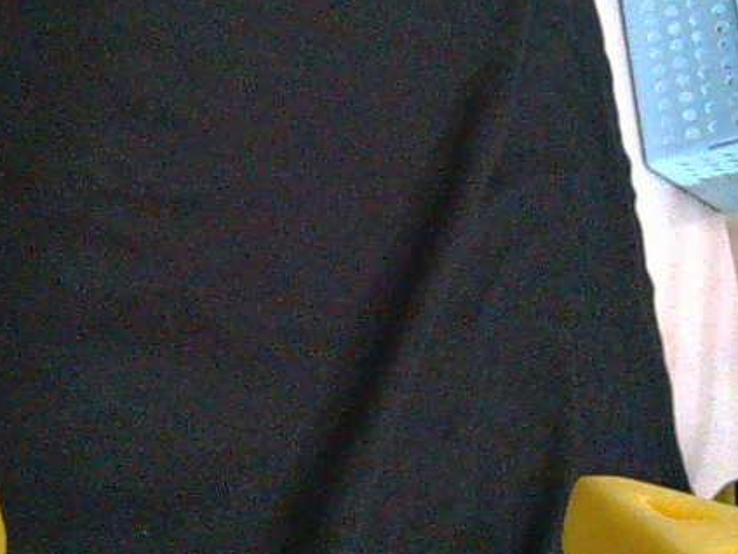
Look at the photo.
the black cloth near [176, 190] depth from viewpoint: 9 inches
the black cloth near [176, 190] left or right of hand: left
